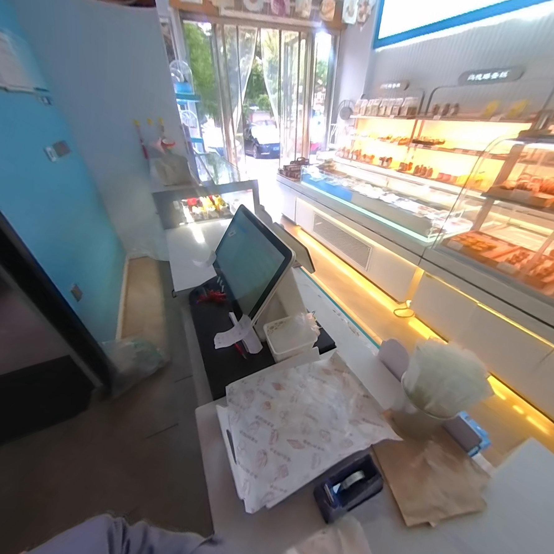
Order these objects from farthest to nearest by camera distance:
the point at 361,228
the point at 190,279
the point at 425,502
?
the point at 361,228
the point at 190,279
the point at 425,502

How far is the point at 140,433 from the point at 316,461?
155.4 centimetres

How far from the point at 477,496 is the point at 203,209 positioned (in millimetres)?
1967

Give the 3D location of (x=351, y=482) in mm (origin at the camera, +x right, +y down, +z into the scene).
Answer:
(144, 396, 449)

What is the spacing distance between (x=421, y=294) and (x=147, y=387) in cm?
225.0

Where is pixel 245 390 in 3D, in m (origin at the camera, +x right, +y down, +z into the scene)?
(-0.091, 0.324, 0.661)

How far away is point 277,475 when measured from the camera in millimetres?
513

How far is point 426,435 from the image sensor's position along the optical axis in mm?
564

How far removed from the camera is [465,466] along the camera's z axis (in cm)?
52.1

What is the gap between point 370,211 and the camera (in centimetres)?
233.9

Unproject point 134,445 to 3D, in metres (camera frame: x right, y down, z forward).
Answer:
(-0.927, 1.091, 1.511)

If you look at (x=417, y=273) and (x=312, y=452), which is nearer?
(x=312, y=452)

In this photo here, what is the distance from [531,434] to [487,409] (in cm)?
24.3

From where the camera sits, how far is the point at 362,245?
249.2 cm

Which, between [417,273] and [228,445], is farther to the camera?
[417,273]

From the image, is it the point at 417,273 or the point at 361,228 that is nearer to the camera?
the point at 417,273

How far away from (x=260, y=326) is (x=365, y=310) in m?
2.095

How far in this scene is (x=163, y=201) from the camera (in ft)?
5.057

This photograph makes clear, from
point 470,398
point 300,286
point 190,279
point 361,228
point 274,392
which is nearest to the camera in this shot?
point 470,398

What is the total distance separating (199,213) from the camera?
1848mm

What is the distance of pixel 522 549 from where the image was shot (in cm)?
43.5

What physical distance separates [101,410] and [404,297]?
8.245ft

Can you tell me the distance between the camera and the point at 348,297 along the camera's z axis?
9.123ft
